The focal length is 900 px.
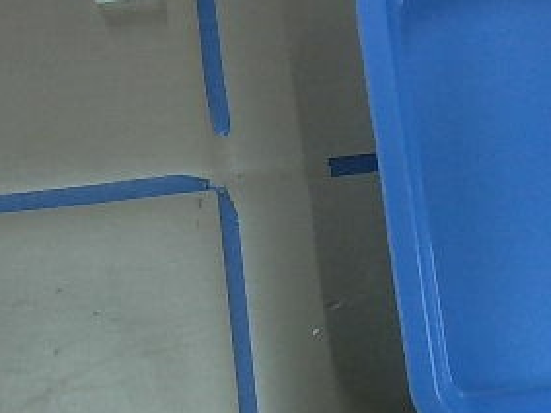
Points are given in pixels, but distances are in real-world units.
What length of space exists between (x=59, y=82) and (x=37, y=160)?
4.4 cm

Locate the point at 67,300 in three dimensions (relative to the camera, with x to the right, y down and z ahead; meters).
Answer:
(-0.114, 0.052, 0.490)

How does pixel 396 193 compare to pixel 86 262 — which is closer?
pixel 396 193

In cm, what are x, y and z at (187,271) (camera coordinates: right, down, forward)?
(-4.8, 3.6, 48.9)

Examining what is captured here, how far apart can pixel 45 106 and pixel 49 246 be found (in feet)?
0.249

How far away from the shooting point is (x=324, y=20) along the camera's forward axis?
19.17 inches

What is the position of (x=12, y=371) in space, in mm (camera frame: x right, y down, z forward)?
(-145, 91, 491)

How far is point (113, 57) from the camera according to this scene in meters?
0.489

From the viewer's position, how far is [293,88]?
1.600ft

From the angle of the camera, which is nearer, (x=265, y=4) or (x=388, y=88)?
(x=388, y=88)

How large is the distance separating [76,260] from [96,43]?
0.384ft

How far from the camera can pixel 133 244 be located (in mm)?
490

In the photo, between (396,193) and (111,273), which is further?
(111,273)

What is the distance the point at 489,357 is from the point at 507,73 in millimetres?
151

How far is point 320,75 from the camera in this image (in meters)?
0.487

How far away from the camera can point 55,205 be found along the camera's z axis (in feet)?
1.608

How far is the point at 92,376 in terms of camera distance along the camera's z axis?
49.0 cm

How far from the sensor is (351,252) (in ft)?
1.599

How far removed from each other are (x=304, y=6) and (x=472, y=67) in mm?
94

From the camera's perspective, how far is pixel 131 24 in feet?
1.604

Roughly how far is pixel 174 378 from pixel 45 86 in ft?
0.568
